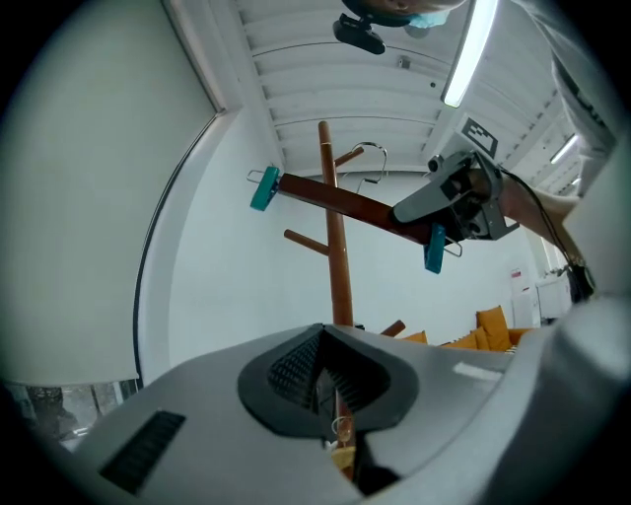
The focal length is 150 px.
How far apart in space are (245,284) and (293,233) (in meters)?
0.719

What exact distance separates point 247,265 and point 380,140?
1.971 metres

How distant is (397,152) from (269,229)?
74.92 inches

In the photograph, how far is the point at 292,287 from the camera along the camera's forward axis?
4.602ft

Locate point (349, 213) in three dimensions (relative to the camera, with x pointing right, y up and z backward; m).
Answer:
(0.036, 0.042, -0.164)

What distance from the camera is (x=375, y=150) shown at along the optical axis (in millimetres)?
1628

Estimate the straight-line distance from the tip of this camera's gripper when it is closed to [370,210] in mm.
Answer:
122

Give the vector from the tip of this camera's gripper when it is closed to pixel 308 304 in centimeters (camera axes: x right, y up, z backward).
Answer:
(-9.4, -44.8, -123.6)

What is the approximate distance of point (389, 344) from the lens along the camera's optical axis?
7.1 cm

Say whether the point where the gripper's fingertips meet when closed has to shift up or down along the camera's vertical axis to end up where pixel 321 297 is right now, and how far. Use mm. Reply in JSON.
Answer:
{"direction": "down", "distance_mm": 385}

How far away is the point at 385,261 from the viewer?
1.422m

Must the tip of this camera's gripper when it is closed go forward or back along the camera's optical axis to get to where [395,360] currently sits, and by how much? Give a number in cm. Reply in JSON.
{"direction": "back", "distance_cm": 5.5}

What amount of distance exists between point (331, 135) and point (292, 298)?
5.962ft

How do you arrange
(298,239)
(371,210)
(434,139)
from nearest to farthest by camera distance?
1. (371,210)
2. (298,239)
3. (434,139)

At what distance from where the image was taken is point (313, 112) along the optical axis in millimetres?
1192

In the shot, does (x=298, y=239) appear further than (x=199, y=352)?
No

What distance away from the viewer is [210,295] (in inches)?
21.23

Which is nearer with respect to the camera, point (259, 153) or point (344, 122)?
point (259, 153)

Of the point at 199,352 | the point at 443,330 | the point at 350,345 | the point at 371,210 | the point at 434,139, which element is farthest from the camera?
the point at 434,139

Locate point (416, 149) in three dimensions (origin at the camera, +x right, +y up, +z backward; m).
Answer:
(1.327, 1.359, -1.542)

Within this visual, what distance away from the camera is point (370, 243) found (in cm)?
150.0

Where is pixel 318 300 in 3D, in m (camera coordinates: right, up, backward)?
(0.016, -0.465, -1.353)

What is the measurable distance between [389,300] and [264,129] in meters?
2.035

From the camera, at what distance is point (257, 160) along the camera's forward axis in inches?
44.26

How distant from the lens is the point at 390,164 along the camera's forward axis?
1.696m

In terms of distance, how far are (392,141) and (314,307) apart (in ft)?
6.969

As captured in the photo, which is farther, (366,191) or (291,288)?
(366,191)
